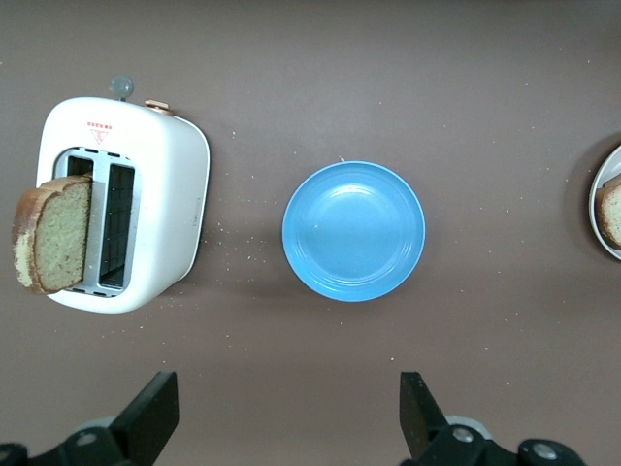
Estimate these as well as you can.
the slice at (52, 213) offset from the jaw tips along pointing direction: 16.8 cm.
fingertip-to-blue plate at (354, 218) lateral offset: Right 6.7 cm.
wrist-cam gripper alignment to the slice at (52, 213): Left 21.9 cm; up 6.9 cm.
Euclidean distance to the toaster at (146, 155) from fingertips: 29.2 cm.
TCP to the blue plate along tool axis: 37.7 cm.
